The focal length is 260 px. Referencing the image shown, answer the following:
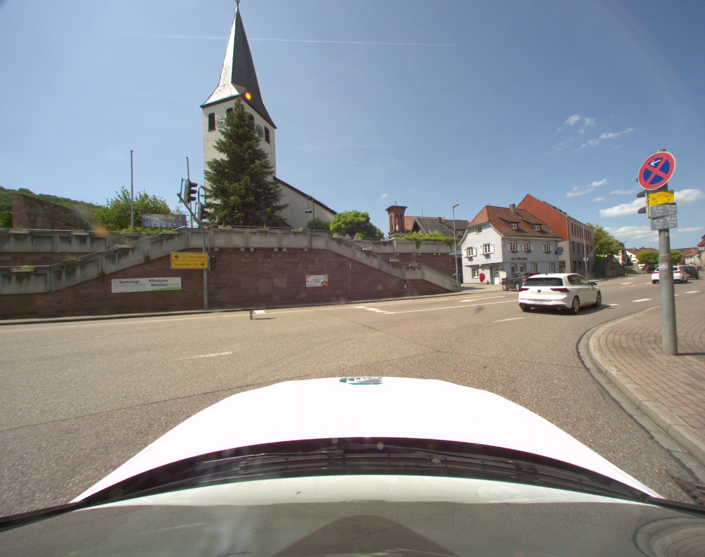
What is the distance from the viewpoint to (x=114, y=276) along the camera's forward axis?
1571 cm

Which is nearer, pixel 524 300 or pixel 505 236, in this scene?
pixel 524 300

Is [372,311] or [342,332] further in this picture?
[372,311]

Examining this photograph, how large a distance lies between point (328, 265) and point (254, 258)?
212 inches

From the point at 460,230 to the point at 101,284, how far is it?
4526 cm

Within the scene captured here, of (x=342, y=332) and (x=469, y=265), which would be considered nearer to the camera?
(x=342, y=332)

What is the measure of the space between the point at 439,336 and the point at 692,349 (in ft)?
14.0

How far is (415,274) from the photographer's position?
23517 mm

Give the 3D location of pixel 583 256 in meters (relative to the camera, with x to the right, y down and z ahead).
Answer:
(37.45, -3.32, 43.72)

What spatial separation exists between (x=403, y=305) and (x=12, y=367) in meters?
12.5

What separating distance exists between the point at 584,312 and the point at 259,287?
17.7m

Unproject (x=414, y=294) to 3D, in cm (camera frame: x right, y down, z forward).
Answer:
(508, 159, 2354)

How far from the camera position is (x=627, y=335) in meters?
5.71

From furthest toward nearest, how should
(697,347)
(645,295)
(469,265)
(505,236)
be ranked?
(469,265), (505,236), (645,295), (697,347)

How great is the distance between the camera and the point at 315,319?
32.5 feet

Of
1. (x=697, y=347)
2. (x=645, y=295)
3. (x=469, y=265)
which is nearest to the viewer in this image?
(x=697, y=347)

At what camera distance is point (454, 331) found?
280 inches

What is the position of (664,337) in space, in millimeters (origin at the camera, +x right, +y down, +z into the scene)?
(6321, 1236, 5438)

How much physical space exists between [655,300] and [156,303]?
2603 centimetres

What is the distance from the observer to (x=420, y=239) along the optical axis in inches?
1062

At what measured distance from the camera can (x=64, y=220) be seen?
910 inches

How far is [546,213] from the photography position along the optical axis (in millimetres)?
41798

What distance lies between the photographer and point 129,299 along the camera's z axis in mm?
15894
